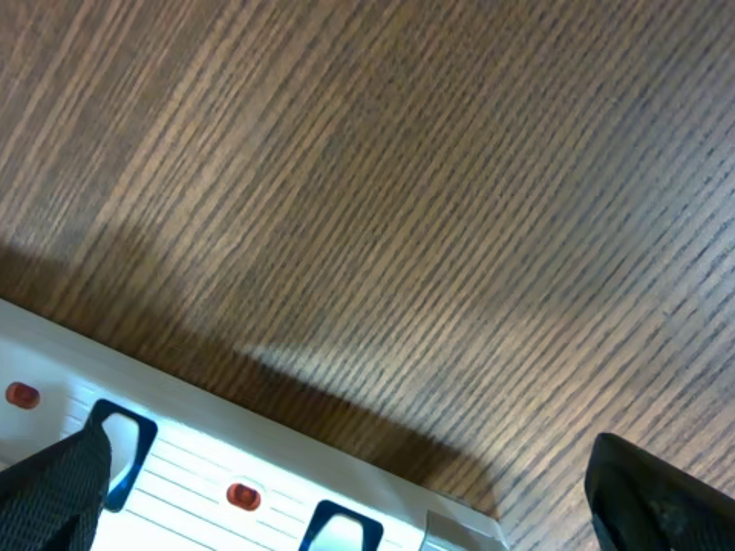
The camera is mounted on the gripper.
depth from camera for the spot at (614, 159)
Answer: 0.112 metres.
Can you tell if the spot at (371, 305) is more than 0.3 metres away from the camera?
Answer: No.
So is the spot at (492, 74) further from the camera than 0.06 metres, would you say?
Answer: Yes.
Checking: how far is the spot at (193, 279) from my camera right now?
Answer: 0.123 metres.
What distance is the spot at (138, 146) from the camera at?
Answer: 0.119 metres.
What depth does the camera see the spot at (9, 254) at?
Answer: 0.126 metres.
